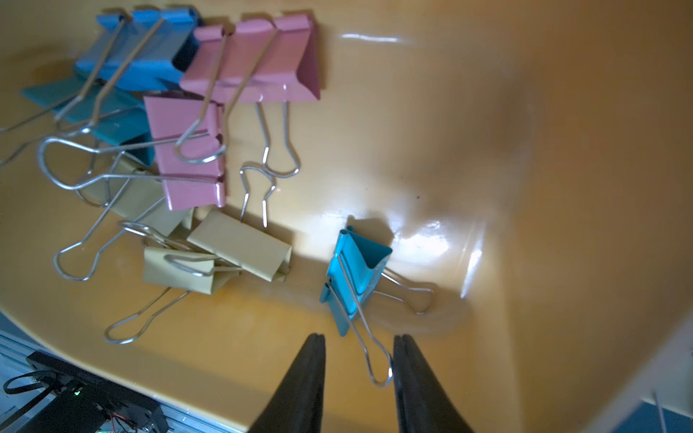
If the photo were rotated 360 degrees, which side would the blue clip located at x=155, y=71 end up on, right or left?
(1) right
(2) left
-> 2
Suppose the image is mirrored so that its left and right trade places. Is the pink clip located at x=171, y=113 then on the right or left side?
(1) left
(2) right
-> 2
